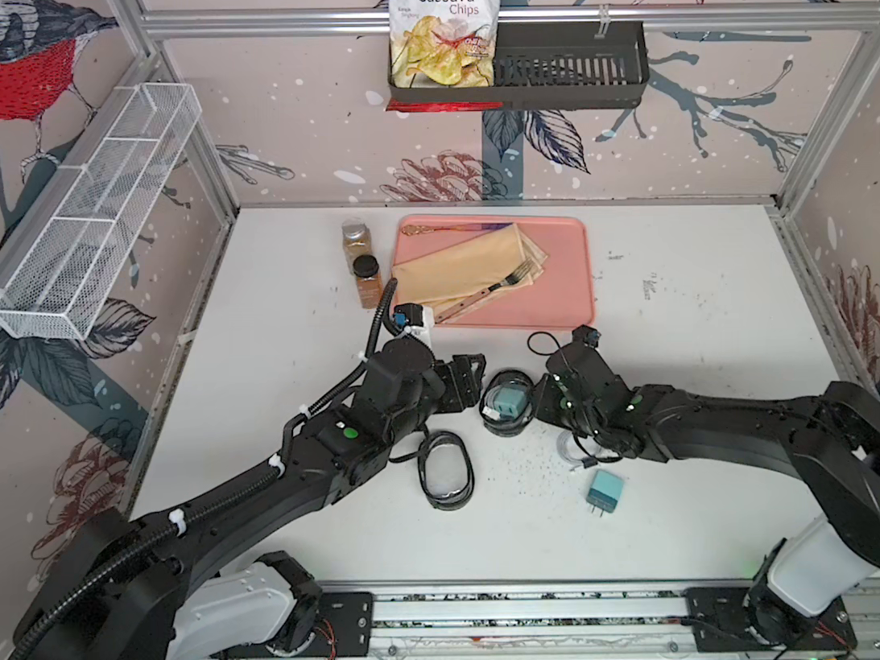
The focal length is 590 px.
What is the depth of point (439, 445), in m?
0.892
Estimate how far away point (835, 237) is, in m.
1.111
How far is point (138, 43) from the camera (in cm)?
95.3
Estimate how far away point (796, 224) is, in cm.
125.1
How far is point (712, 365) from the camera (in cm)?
99.4
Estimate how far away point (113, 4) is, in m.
0.898
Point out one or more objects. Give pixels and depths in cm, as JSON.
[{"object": "white wire mesh basket", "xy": [56, 285], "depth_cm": 70.9}, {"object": "tan spice jar", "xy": [357, 237], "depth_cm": 104.5}]
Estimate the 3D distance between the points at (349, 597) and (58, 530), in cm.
39.9
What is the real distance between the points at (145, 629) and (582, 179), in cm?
103.7
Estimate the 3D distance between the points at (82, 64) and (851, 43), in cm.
121.5
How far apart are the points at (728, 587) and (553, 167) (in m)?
0.785
